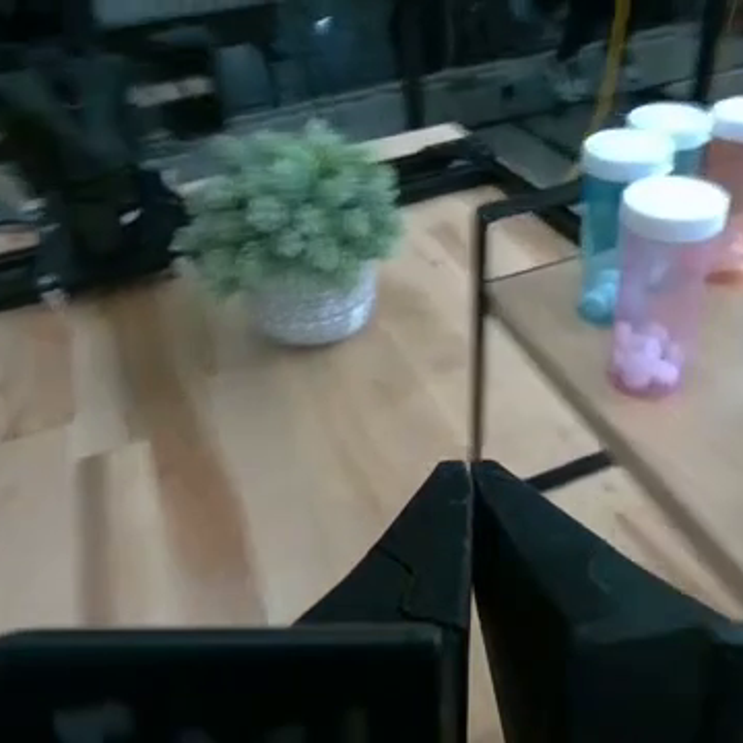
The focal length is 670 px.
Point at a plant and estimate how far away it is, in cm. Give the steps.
Pixel: (298, 217)
Edges: (193, 214), (395, 199)
Size in pixels = √((395 − 193)² + (214 − 199)²) = 203 px
Physical size ≈ 13.1 cm
Depth = focal length × physical size / size in pixels = 670 × 13.1 / 203 = 43.2 cm
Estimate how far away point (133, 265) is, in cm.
57.1
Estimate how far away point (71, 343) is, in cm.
51.4
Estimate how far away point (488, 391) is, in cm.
43.6
